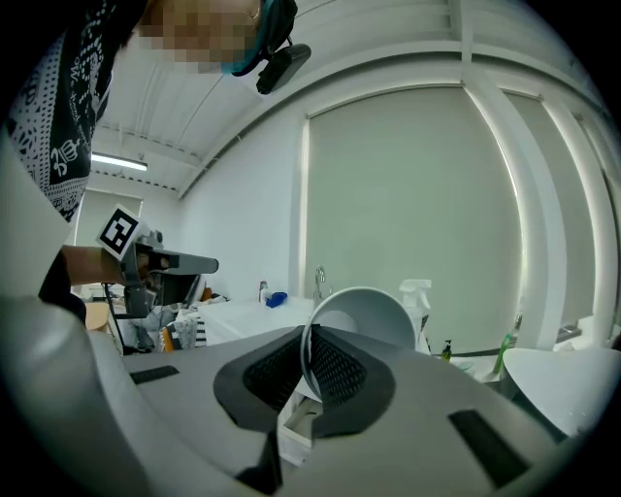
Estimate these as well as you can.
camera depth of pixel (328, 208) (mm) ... 1051
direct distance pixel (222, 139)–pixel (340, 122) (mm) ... 1838
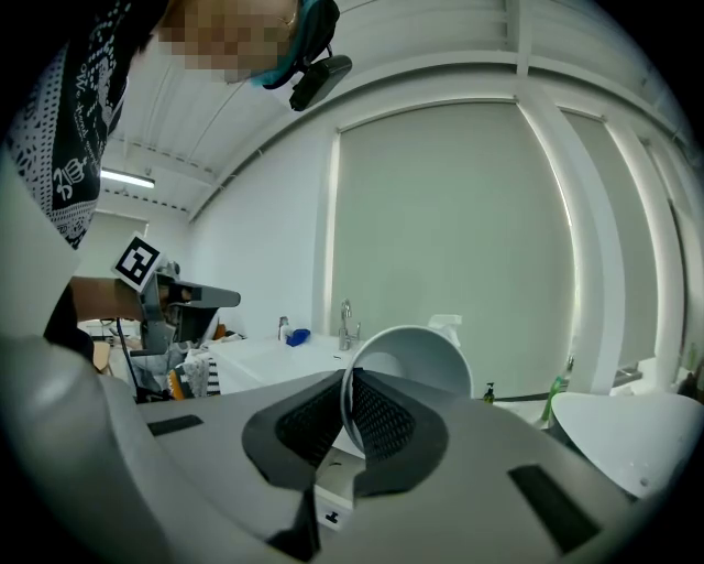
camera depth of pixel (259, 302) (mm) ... 1249
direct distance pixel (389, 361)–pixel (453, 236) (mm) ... 930
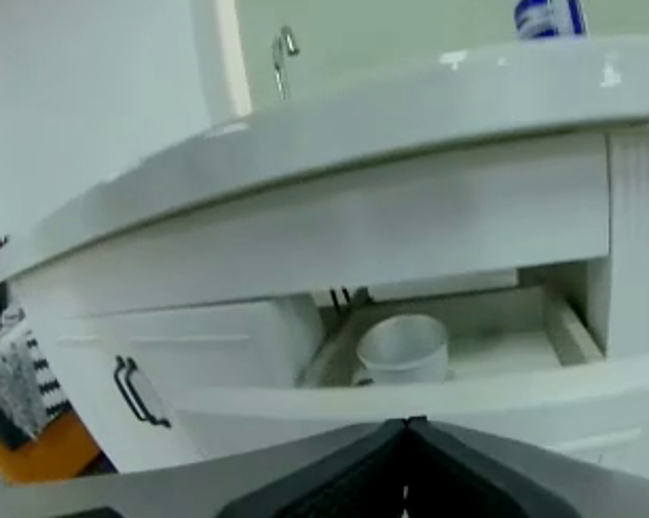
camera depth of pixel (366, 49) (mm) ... 760
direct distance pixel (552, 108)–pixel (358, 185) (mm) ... 136
